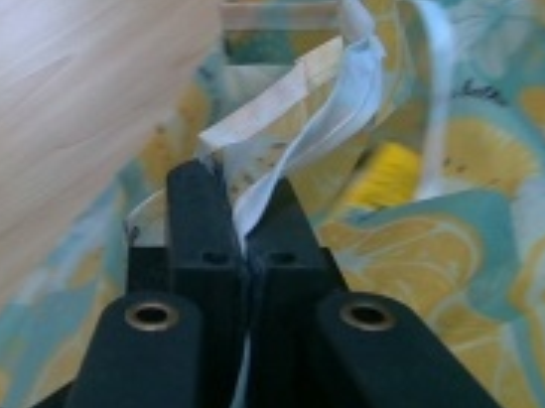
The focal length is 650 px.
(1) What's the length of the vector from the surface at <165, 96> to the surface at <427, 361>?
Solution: ~32.2 cm
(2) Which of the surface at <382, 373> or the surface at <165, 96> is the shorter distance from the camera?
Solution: the surface at <382, 373>
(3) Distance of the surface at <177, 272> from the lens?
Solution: ~7.9 cm
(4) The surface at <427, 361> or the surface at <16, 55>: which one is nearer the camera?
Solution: the surface at <427, 361>
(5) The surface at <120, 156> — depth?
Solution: ~33.8 cm
